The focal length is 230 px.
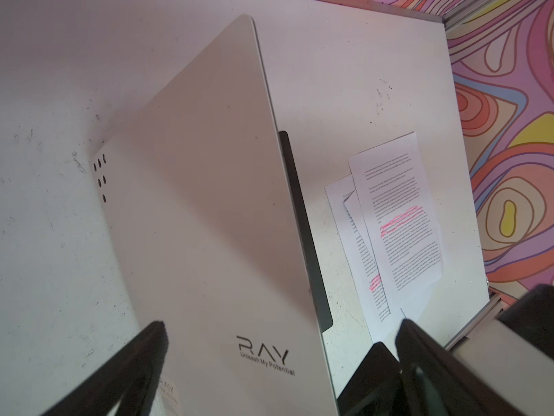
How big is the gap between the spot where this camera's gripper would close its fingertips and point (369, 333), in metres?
0.409

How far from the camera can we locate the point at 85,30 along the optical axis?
24.7 centimetres

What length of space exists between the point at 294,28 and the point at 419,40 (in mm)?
354

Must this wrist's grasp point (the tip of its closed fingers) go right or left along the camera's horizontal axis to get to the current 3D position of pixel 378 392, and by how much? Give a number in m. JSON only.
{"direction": "right", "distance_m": 0.063}

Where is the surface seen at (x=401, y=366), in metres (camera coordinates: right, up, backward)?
(0.049, -0.059, -0.092)

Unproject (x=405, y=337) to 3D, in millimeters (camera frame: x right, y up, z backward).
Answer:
(49, -46, -89)

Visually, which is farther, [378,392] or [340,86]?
[340,86]

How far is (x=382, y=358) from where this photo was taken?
0.150 m

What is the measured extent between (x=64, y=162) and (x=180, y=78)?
0.676ft

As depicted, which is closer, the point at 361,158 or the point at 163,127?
the point at 163,127

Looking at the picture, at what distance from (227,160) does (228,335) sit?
0.095m

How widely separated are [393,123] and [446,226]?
274 mm

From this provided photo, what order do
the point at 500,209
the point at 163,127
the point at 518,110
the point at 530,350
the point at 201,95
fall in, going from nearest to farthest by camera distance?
the point at 530,350 → the point at 201,95 → the point at 163,127 → the point at 518,110 → the point at 500,209

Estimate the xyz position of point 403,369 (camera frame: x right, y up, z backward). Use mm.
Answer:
(49, -58, -90)

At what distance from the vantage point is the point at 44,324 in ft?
0.740

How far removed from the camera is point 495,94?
583 millimetres

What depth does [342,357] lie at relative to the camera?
0.395 m

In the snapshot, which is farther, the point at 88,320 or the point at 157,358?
the point at 88,320

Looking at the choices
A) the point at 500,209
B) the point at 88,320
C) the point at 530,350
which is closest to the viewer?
the point at 530,350

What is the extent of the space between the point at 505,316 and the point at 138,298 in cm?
27.2

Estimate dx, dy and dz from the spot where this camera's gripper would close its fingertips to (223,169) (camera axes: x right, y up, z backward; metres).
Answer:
(-0.025, 0.067, -0.017)

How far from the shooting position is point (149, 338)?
0.084 meters

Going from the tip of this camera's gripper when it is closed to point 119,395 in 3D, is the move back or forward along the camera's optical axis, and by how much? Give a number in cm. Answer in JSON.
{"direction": "back", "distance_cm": 2.6}

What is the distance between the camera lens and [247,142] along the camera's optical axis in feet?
0.323

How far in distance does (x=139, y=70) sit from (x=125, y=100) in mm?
38

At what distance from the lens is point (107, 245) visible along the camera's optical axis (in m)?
0.251

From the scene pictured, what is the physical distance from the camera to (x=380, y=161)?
1.502 feet
